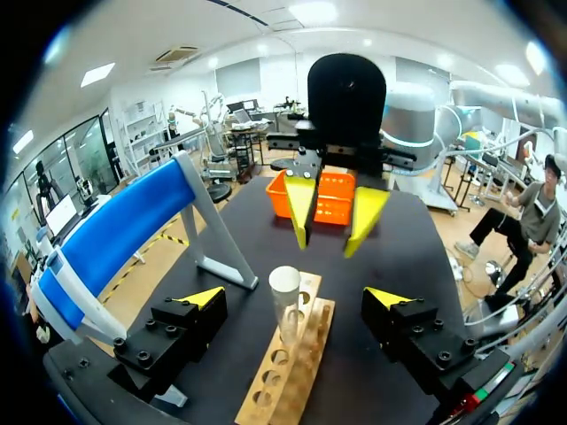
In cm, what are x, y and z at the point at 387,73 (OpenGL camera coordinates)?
(247.3, 386.2, -328.3)

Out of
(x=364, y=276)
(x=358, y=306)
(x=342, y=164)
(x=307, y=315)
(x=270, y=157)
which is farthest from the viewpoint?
(x=270, y=157)

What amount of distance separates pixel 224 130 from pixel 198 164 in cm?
124.7

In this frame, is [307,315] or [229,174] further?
[229,174]

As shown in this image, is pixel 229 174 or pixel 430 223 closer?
pixel 430 223

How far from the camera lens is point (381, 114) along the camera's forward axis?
0.129 metres

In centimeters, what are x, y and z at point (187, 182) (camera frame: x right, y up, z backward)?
(-14.9, 5.5, -23.3)

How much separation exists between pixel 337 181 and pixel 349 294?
351mm

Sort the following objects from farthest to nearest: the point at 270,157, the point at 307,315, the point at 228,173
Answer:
the point at 270,157 > the point at 228,173 > the point at 307,315

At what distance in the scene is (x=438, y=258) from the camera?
14.59 inches

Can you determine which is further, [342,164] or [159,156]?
[159,156]

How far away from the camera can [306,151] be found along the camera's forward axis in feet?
0.531

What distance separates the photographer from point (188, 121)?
13.587 feet

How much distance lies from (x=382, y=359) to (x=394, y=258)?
0.241m

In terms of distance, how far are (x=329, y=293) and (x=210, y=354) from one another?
0.251 metres

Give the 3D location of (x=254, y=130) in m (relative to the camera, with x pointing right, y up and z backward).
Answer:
(-0.448, 1.079, -2.007)

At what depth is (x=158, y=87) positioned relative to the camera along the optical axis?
282.4 centimetres

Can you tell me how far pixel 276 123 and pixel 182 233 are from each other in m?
3.086

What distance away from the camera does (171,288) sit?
350 mm

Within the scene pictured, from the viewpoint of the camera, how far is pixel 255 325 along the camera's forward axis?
0.293 metres

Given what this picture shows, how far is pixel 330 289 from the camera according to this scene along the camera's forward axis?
34.7 cm

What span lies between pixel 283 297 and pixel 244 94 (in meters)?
6.150

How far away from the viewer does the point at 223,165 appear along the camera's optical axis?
2427 mm
